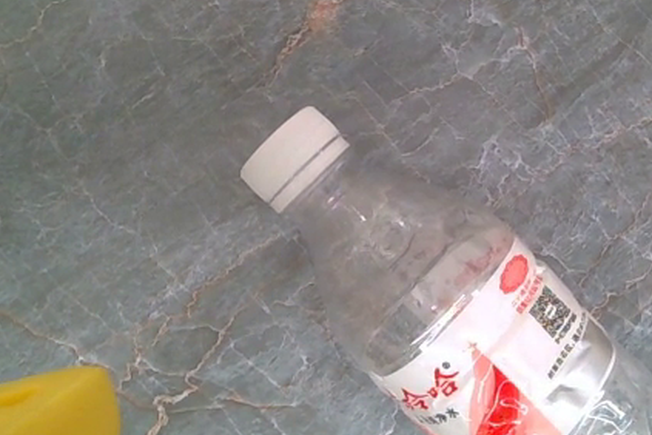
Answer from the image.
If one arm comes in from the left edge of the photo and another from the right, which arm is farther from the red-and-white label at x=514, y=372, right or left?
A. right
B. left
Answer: B.
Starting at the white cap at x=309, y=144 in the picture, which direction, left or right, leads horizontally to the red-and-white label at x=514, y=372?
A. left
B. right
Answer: B.
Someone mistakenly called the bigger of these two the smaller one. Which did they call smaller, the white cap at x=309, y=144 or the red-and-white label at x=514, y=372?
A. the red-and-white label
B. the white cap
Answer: A.
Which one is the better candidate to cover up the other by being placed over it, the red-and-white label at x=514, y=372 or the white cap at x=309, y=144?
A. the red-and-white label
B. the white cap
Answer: A.
